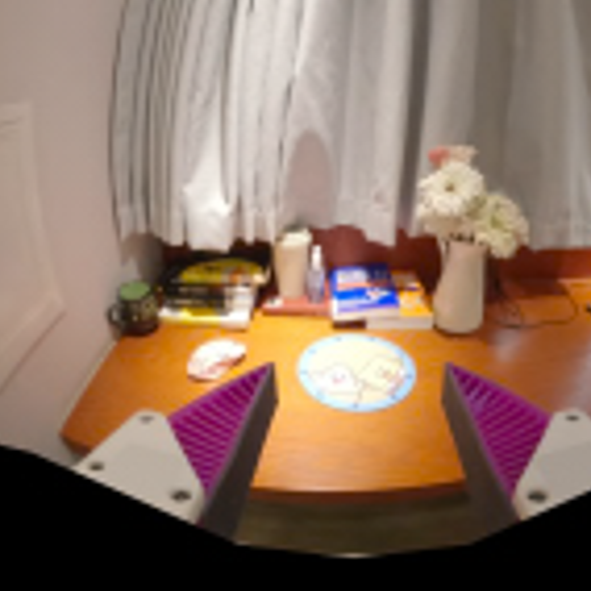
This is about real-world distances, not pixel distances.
What's the as-the-crow-flies distance from the point at (126,339) to the point at (538,114)?
approx 41.7 in

How far from the camera would you say the point at (255,168) is?
Roughly 26.4 in.

Which one is closer up, the point at (339,505) or the point at (538,114)?
Looks like the point at (339,505).

Can you tell how far the point at (251,214) is from the camera?
It's about 27.9 in away.

I need the actual distance from the point at (251,214) to the point at (293,164), not the on-screen one.
The distance is about 5.1 in.

the depth at the point at (293,164)?
Close to 27.0 in.

